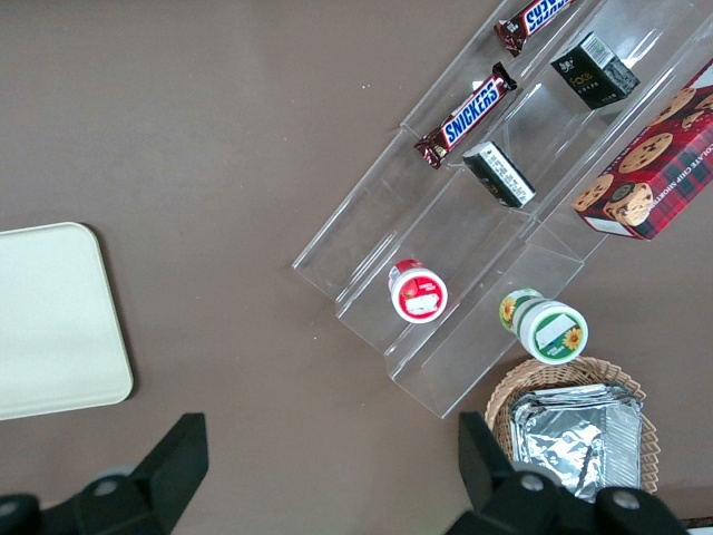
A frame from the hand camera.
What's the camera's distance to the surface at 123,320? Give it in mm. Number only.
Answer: 604
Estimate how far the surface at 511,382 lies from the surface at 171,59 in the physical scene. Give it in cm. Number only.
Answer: 60
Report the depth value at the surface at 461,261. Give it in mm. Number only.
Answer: 600
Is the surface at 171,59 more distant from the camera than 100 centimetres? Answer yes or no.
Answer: no
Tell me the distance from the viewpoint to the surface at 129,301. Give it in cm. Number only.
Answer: 60
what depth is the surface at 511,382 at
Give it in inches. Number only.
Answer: 24
